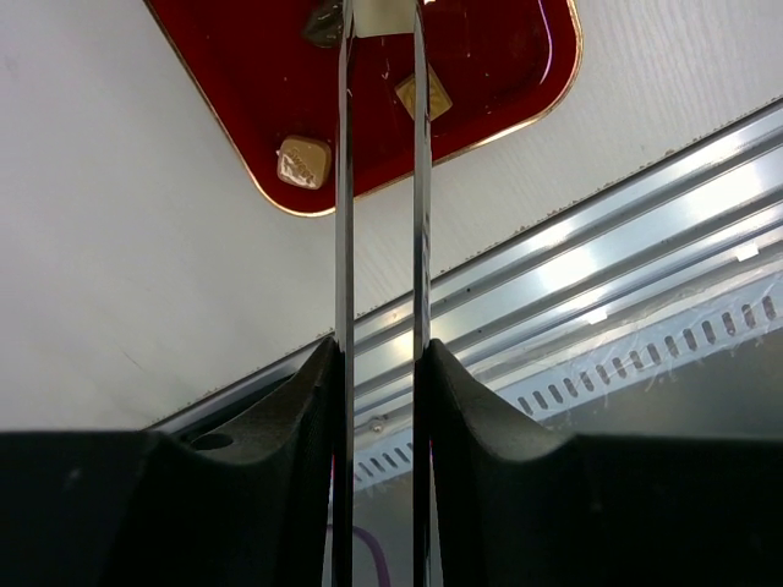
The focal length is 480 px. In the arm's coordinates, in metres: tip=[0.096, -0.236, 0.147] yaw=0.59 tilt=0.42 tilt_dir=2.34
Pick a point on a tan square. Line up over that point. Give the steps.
Tan square: pixel (302, 158)
Where the gripper would land: (402, 220)
Offset right in the image ~ -0.051 m
Offset up in the image ~ 0.037 m
Image right, in the arm's axes = (cos(yaw), sin(yaw)) = (cos(0.59), sin(0.59)) = (0.831, 0.556)
Image up, in the arm's axes = (-sin(yaw), cos(yaw)) = (-0.556, 0.831)
Move = offset right * image right + offset up * image up = -0.051 * (0.831, 0.556) + 0.037 * (-0.556, 0.831) = (-0.063, 0.002) m
Target = tip + move = (0.096, -0.236) + (-0.063, 0.002) = (0.033, -0.234) m
Distance to move = sqrt((-0.063)**2 + 0.002**2) = 0.063 m
Lined up before moving (within 0.02 m)? 0.063 >= 0.02, so no
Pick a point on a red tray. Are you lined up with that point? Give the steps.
Red tray: pixel (504, 55)
Where the gripper would land: (402, 220)
Offset right in the image ~ 0.047 m
Offset up in the image ~ 0.085 m
Image right, in the arm's axes = (cos(yaw), sin(yaw)) = (cos(0.59), sin(0.59)) = (0.831, 0.556)
Image up, in the arm's axes = (-sin(yaw), cos(yaw)) = (-0.556, 0.831)
Move = offset right * image right + offset up * image up = 0.047 * (0.831, 0.556) + 0.085 * (-0.556, 0.831) = (-0.008, 0.097) m
Target = tip + move = (0.096, -0.236) + (-0.008, 0.097) = (0.088, -0.139) m
Distance to move = sqrt((-0.008)**2 + 0.097**2) = 0.097 m
Lined up (within 0.02 m)? 0.097 >= 0.02, so no
